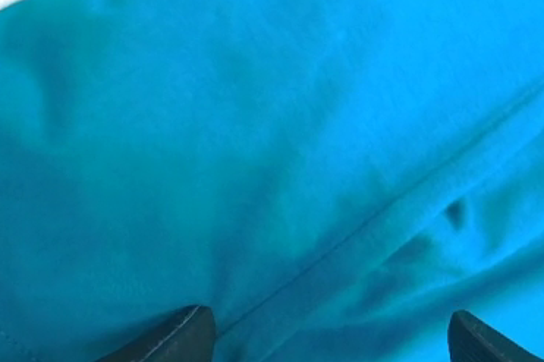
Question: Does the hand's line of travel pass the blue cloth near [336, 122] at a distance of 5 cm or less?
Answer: Yes.

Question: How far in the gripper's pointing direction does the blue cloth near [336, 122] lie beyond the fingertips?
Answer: Approximately 3.4 cm.

